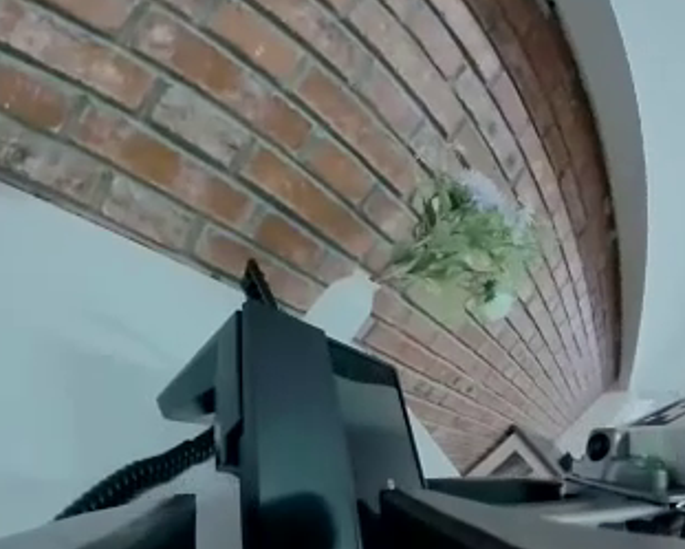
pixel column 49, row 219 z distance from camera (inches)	11
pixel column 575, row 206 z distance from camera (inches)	31
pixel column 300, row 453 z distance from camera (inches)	4
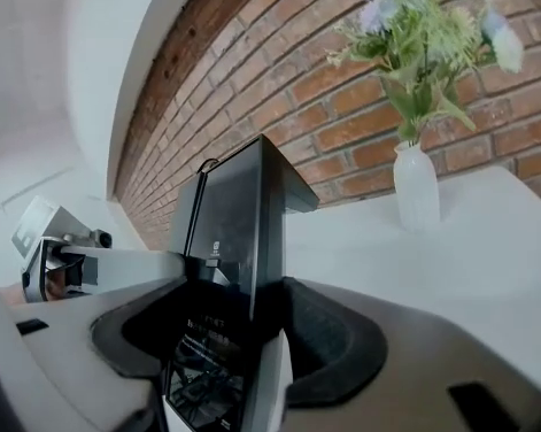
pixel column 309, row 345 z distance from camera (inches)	3
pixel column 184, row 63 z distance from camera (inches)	15
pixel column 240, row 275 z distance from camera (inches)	4
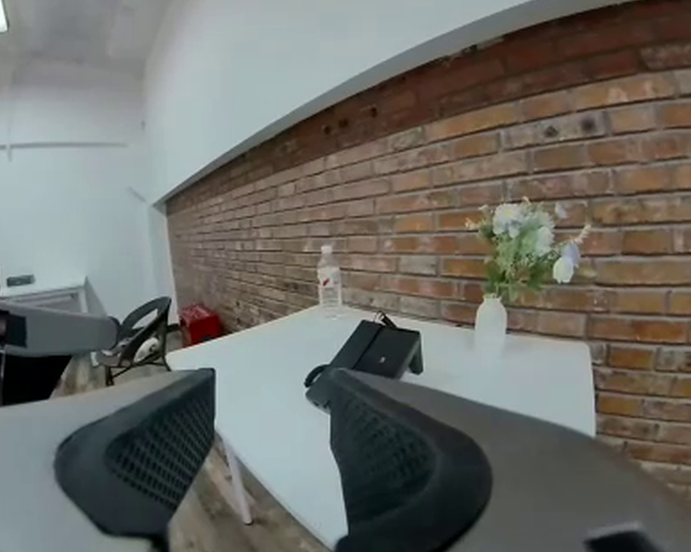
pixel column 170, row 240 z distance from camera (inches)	92
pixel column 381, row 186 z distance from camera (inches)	32
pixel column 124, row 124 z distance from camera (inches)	75
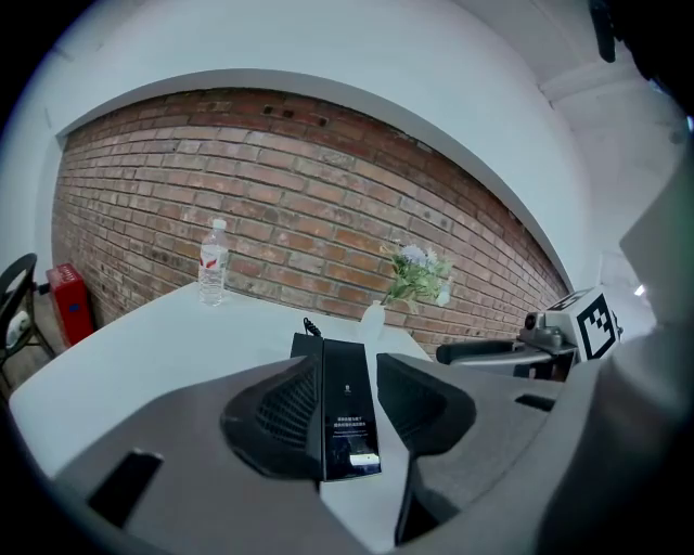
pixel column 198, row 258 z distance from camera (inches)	18
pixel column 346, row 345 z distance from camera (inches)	10
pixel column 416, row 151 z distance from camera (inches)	19
